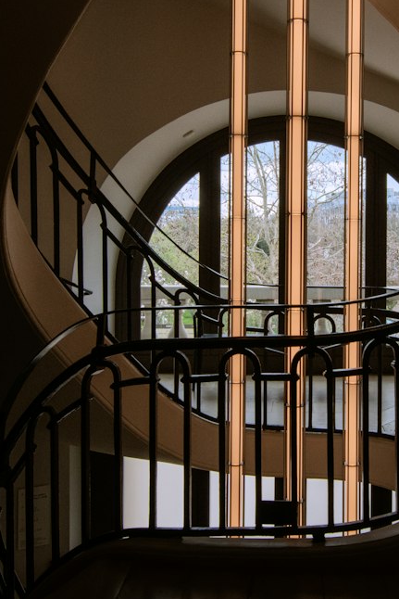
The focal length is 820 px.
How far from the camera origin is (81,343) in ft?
17.8

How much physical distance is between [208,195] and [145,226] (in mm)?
787

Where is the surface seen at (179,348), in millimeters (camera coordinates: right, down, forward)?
(-78, 195, 3467)

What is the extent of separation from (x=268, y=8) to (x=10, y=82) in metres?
4.47

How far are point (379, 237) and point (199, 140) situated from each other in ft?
7.37

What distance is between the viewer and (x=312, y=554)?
323 cm

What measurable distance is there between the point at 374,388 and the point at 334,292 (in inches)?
43.4

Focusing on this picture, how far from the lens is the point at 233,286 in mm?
4407

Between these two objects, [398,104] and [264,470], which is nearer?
[264,470]

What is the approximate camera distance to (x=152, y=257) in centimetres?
534

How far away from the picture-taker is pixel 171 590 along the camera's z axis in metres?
3.13

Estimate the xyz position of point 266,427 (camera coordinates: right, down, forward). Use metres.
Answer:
(0.49, 0.92, 6.04)

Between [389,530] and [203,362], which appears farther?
[203,362]

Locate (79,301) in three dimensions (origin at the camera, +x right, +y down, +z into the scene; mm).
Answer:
(-704, 3, 5032)

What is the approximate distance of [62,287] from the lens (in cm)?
497

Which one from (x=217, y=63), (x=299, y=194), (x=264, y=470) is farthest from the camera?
(x=217, y=63)

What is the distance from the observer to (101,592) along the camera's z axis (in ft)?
10.3

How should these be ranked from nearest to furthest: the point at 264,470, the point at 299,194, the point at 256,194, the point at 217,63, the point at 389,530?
the point at 389,530 < the point at 299,194 < the point at 264,470 < the point at 217,63 < the point at 256,194

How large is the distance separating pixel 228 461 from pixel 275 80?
13.9 feet

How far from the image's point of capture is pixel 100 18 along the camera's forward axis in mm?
7366

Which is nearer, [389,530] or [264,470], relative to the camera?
[389,530]

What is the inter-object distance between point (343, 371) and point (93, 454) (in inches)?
205

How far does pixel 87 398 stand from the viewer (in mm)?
3380
